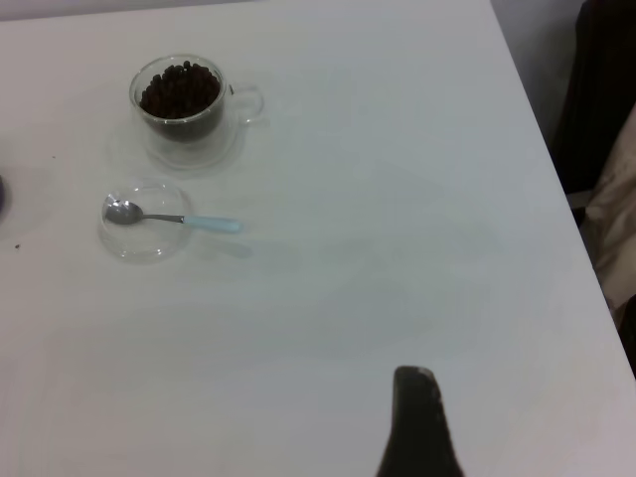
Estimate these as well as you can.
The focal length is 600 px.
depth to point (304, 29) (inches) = 28
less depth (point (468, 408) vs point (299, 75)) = point (468, 408)
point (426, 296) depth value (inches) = 20
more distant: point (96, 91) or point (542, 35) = point (542, 35)
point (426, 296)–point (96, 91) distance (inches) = 16
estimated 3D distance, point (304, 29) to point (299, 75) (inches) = 3
